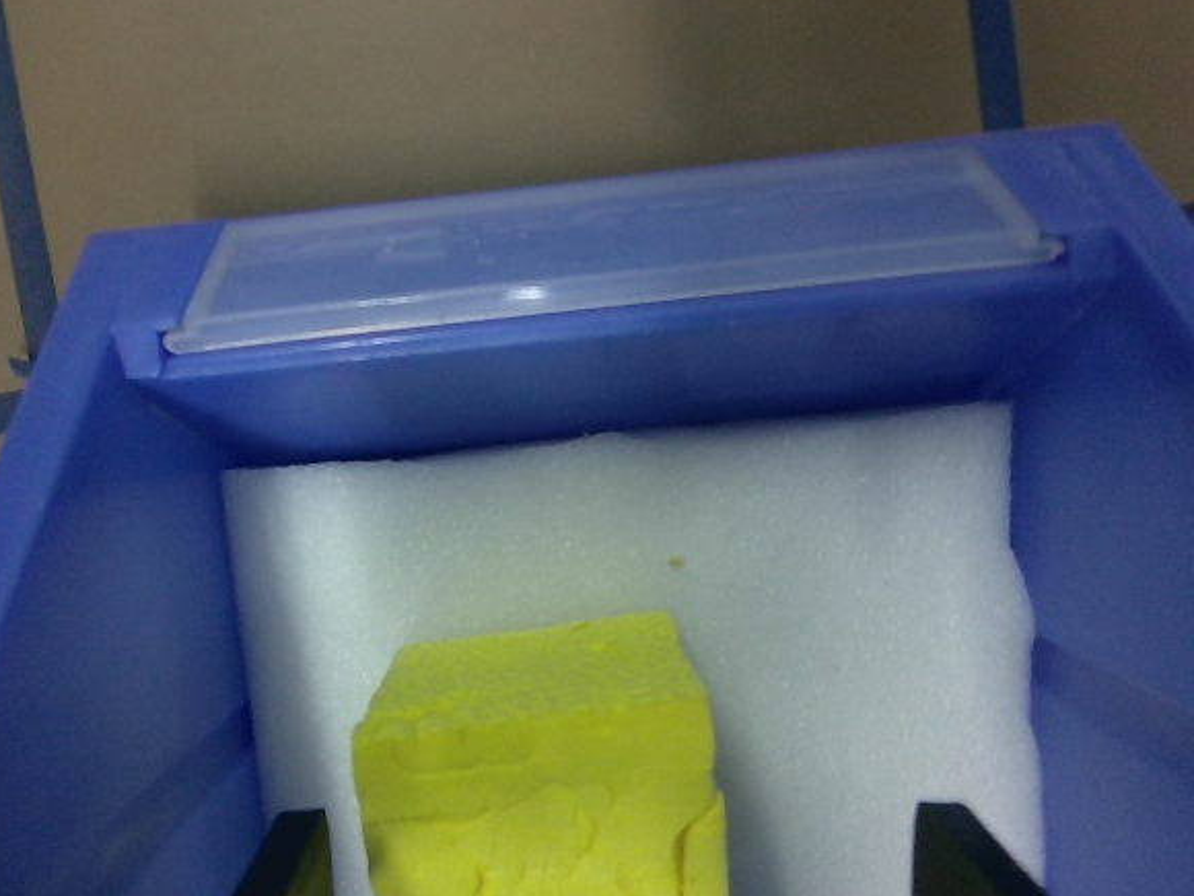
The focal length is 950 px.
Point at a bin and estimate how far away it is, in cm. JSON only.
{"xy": [71, 816], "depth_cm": 14.5}
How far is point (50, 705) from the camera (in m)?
0.143
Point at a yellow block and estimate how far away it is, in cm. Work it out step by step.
Position in the image: (542, 804)
Endpoints: (368, 839), (717, 792)
Apparent size = √((717 − 368)² + (839 − 792)²) = 352 px
Actual size ≈ 5.6 cm
Depth = focal length × actual size ÷ apparent size = 950 × 5.6 ÷ 352 = 15.1 cm
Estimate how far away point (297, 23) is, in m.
0.230
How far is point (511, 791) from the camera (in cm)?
15.1
